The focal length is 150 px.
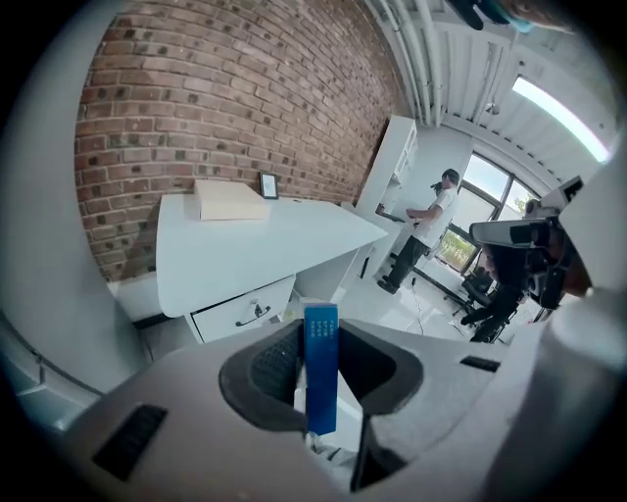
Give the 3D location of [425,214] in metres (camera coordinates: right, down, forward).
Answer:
(1.137, -0.380, 1.336)

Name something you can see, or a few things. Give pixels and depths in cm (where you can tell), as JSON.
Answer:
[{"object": "flat pale box", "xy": [229, 201], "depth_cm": 40.4}, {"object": "brick wall", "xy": [216, 98]}, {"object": "desk", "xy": [244, 244], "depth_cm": 34.7}]

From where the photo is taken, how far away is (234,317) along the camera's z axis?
334 millimetres

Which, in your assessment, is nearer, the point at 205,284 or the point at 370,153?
the point at 205,284

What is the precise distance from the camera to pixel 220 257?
0.279 meters

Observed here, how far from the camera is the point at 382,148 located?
4.506 feet

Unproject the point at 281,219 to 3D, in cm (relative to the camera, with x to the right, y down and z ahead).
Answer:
(-14.5, -12.5, 57.5)

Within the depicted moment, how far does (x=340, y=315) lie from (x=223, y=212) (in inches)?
45.88

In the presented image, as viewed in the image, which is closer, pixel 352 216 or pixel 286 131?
pixel 286 131

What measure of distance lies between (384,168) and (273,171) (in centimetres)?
126.3

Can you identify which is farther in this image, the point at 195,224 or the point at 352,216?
the point at 352,216

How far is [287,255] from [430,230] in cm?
160.3

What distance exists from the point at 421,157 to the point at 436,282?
2414 millimetres

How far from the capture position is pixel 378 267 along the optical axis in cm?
175.4

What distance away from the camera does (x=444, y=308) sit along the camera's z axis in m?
1.886

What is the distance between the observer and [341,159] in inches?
45.34

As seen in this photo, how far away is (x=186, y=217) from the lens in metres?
0.353

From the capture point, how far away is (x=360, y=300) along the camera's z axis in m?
1.458
